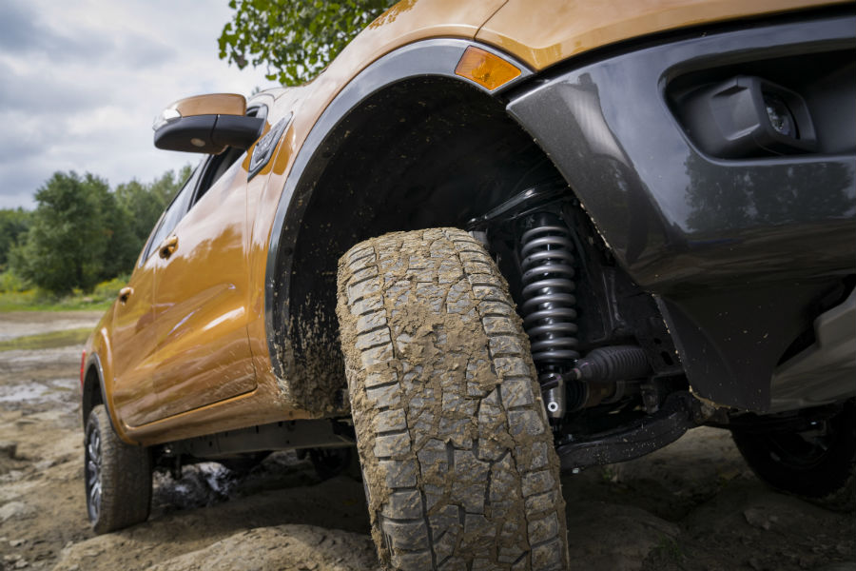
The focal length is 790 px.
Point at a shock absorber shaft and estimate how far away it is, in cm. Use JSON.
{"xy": [549, 304], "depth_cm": 151.4}
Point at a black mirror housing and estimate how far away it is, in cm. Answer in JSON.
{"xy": [208, 133], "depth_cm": 192.8}
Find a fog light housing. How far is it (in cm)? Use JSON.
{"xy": [748, 119], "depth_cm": 111.2}
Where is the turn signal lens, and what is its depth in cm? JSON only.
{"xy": [485, 68], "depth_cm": 130.5}
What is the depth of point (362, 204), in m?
1.809
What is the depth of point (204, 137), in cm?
192.8
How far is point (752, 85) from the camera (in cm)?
111.6
